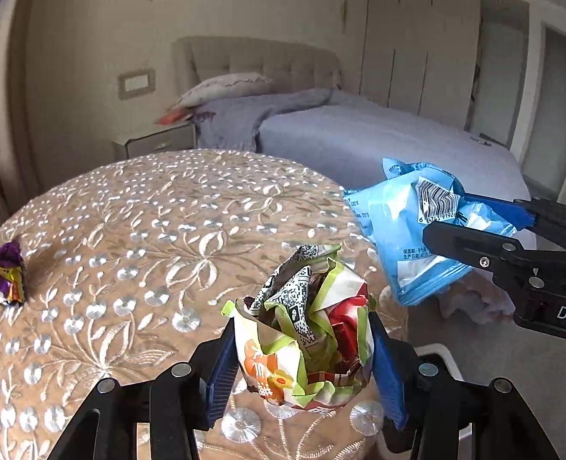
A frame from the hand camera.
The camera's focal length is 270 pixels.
> Is the distance from the camera to the spot at (384,31) greater than the distance to the spot at (322,148)? Write 1 for yes and 0 for no.
1
> Please compute the straight-line distance between the spot at (149,49) and the spot at (364,266).
6.4 ft
> Report the depth value at the spot at (364,266).
0.8 ft
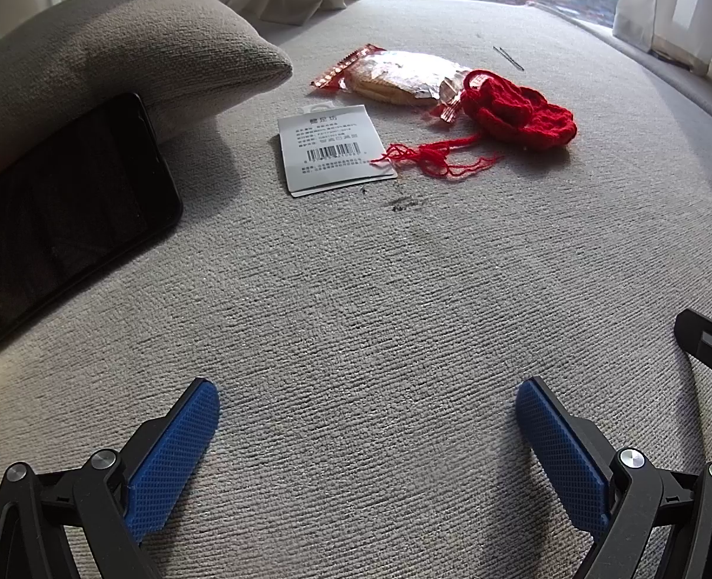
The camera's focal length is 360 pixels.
> Is the distance from the camera to the spot at (125,416) greater than the distance to the spot at (111,481)? Write 1 for yes and 0 for no.
1
> Report the depth value at the spot at (156,502).
0.2 ft
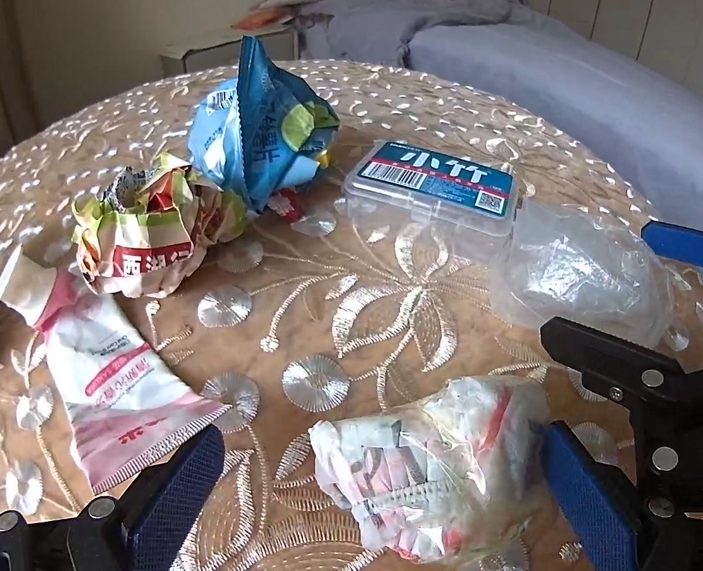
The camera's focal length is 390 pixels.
> Is the distance from the camera to the spot at (146,64) greater than the distance to the spot at (653,163)? Write 1 for yes and 0 for no.
1
> Report the depth value at the spot at (219,420).
0.4 ft
